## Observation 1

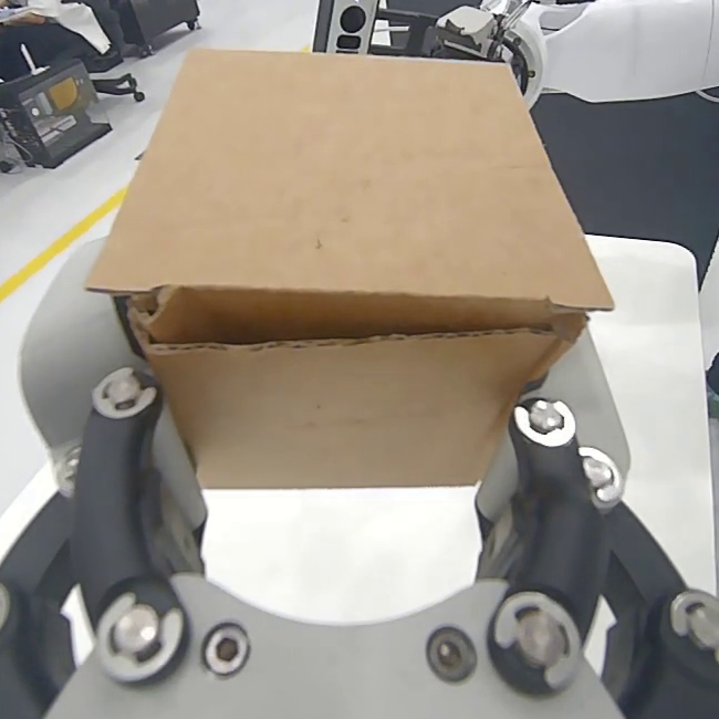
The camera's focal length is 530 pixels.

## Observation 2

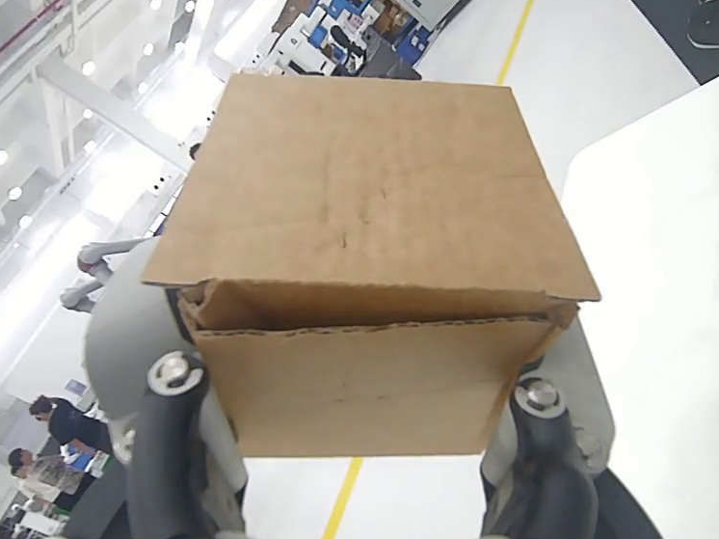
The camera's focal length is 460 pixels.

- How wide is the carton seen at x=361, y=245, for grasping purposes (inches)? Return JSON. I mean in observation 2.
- {"estimate_in": 3}
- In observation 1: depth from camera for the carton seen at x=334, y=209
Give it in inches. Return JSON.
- {"estimate_in": 4}
